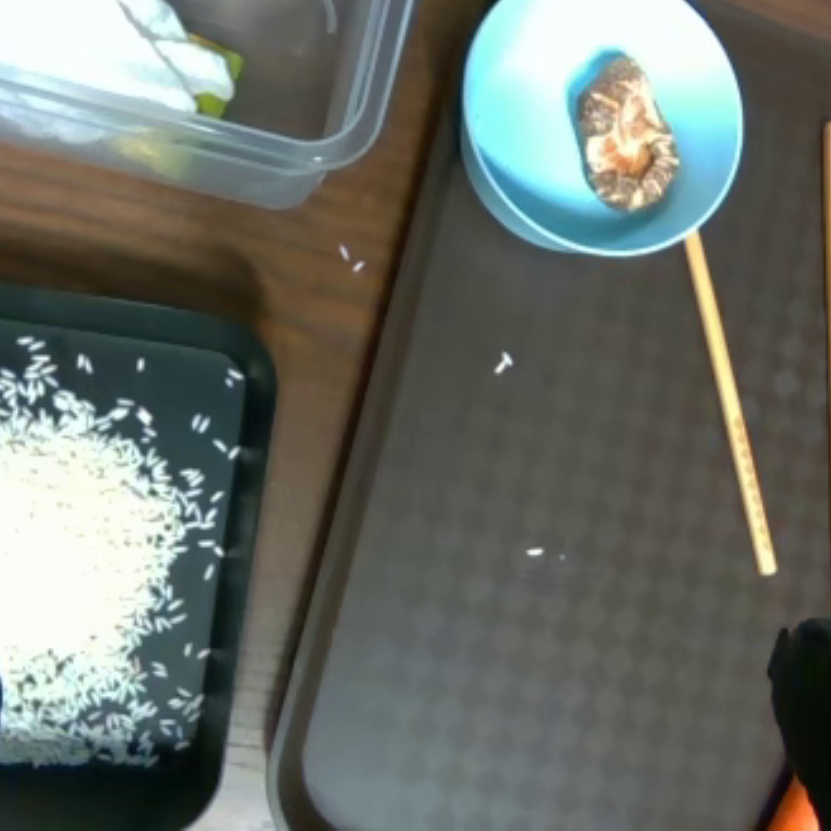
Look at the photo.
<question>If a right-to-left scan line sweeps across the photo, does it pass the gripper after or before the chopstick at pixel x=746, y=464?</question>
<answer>after</answer>
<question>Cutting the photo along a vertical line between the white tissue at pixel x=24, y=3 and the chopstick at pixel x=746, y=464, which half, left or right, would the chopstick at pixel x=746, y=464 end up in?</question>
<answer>right</answer>
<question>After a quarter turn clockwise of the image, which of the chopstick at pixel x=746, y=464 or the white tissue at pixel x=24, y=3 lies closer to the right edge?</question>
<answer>the white tissue</answer>
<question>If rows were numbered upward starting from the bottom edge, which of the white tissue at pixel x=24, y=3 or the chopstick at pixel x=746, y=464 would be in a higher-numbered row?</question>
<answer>the white tissue</answer>
